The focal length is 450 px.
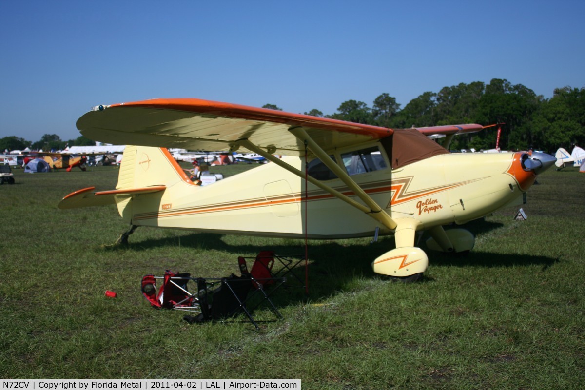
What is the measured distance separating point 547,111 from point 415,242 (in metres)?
68.7

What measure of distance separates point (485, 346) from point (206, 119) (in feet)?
11.0

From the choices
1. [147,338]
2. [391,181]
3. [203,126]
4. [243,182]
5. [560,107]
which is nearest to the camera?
[147,338]

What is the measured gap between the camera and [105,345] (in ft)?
13.1

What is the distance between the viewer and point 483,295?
5094 millimetres

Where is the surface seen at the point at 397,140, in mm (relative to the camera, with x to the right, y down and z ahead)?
(1502, -777, 6383)

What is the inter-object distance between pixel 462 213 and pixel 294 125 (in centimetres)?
266

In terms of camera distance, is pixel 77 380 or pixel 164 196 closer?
pixel 77 380

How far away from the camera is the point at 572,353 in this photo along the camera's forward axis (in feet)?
11.8

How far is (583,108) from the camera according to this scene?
63.7m

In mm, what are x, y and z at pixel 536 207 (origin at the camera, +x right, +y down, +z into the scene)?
(7335, 373, 13398)

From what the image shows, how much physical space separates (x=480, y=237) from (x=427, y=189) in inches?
137

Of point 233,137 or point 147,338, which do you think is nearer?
point 147,338

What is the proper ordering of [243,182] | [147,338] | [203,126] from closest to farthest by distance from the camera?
[147,338] → [203,126] → [243,182]

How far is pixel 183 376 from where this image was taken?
3.41 m

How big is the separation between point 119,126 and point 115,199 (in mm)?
4235

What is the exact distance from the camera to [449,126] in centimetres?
1011

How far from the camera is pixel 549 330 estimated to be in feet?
13.4

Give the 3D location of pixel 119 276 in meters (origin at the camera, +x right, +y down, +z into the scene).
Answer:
(-2.48, 1.17, 6.39)

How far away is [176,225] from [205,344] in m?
4.43

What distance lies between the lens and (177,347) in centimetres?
392

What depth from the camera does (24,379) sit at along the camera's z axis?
11.0 ft

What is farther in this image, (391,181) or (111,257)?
(111,257)
